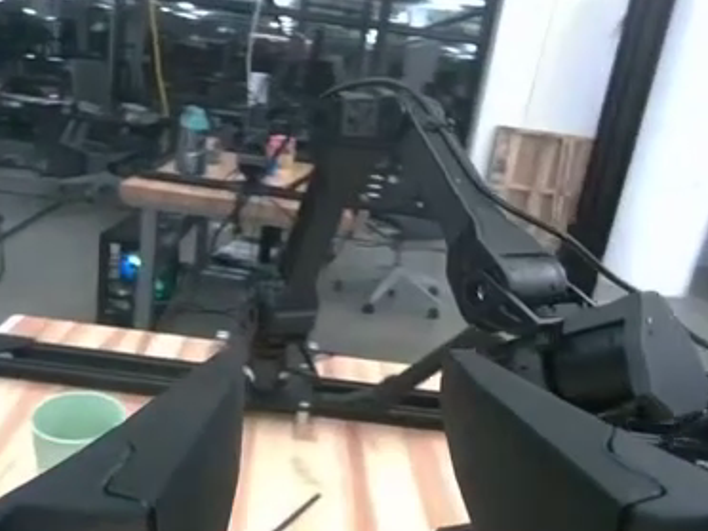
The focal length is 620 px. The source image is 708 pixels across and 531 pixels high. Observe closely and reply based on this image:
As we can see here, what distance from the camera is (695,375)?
0.39 meters

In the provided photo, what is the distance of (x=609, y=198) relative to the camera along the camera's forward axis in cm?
75.2

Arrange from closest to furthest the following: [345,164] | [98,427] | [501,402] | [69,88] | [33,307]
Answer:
[501,402] → [98,427] → [345,164] → [33,307] → [69,88]

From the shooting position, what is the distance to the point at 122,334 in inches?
35.66

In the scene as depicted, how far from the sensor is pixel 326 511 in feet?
2.04

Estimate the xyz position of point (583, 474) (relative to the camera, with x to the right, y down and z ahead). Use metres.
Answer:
(0.024, 0.022, 0.066)

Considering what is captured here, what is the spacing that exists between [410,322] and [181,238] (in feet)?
4.26

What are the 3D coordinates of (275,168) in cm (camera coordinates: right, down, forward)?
(-29.2, -35.4, 223.5)

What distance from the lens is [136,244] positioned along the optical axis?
2.45m

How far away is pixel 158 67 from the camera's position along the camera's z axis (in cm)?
409.4

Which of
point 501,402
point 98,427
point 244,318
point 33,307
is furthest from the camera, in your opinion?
point 33,307

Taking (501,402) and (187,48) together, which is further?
(187,48)

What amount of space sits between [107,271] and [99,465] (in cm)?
259.1

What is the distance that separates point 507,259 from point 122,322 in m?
2.31

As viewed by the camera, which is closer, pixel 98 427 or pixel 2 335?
pixel 98 427

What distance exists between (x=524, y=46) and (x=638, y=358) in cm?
452.0

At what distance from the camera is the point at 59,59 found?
3.91 metres

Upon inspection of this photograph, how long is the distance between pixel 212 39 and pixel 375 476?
398.4cm

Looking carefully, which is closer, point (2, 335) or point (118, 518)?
point (118, 518)

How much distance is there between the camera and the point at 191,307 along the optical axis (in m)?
2.61

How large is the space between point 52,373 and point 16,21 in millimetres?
4083

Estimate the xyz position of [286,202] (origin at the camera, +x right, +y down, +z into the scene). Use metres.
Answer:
(-0.216, -0.197, 1.927)

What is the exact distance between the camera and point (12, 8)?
389.0cm
